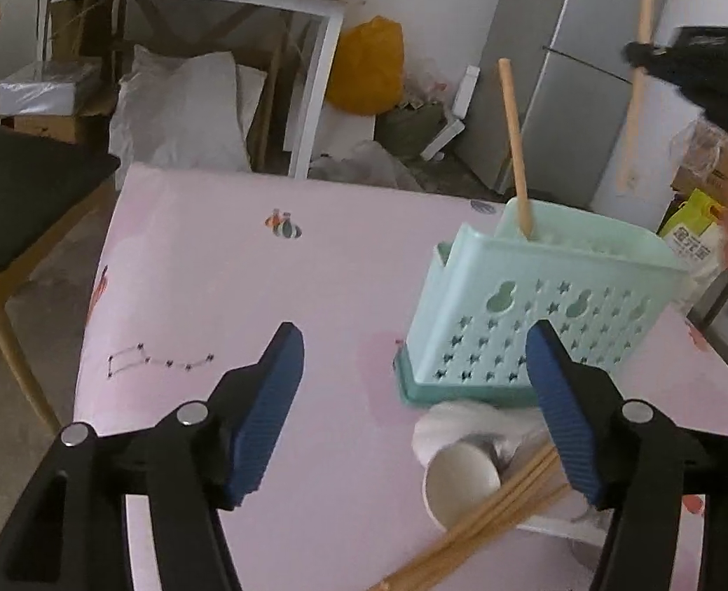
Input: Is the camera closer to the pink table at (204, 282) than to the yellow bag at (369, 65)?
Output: Yes
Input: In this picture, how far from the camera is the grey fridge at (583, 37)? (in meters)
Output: The camera is 1.40 meters from the grey fridge at (583, 37).
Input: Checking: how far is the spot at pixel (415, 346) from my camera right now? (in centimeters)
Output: It's roughly 29 centimeters from the lens.
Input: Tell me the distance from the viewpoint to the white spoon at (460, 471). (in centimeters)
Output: Roughly 23 centimeters from the viewpoint.
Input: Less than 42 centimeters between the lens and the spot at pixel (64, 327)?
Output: No
